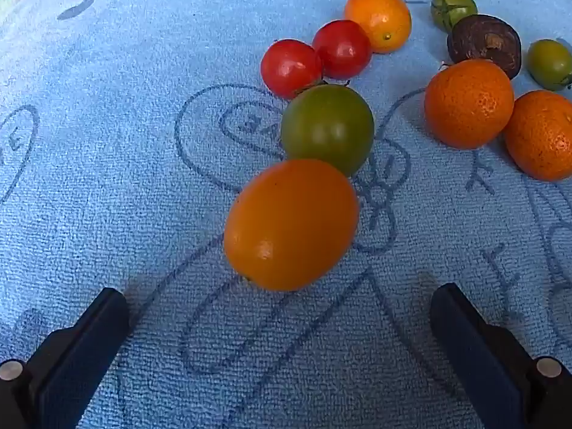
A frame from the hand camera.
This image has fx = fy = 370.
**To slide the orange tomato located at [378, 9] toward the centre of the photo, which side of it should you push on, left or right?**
Right

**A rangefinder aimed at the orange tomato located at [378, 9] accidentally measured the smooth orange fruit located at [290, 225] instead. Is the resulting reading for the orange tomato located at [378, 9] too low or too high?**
Too low

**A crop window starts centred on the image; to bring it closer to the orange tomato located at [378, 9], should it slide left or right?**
Right

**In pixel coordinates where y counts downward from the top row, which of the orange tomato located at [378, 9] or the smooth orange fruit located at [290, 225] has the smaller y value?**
The orange tomato

